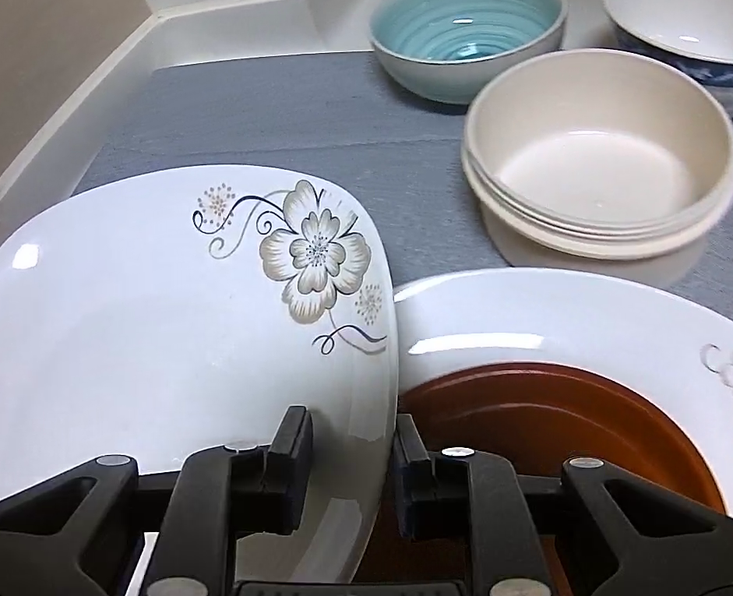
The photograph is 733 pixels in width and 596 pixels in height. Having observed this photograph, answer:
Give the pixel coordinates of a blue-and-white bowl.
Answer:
(698, 13)

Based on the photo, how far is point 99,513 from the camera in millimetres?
71

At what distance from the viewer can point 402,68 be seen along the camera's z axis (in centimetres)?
32.3

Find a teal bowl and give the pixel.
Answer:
(466,23)

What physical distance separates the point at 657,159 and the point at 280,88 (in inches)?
9.97

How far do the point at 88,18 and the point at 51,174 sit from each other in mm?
149

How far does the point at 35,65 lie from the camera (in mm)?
410

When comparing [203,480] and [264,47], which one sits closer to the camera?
[203,480]

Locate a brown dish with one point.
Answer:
(558, 420)

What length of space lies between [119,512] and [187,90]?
16.69 inches

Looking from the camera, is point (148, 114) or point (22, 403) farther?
point (148, 114)

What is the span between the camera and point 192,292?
194 millimetres

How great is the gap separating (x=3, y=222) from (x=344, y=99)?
0.277 metres

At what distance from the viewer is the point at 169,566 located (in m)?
0.062

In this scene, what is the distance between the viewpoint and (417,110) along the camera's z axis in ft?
1.099

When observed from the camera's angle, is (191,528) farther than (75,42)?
No

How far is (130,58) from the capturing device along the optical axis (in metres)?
0.460

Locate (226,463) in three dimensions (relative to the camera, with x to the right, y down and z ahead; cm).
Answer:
(-2.2, 2.7, 9.1)

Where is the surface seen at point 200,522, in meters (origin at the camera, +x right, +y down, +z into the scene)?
(-0.022, 0.030, 0.073)

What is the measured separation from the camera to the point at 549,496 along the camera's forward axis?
86 mm
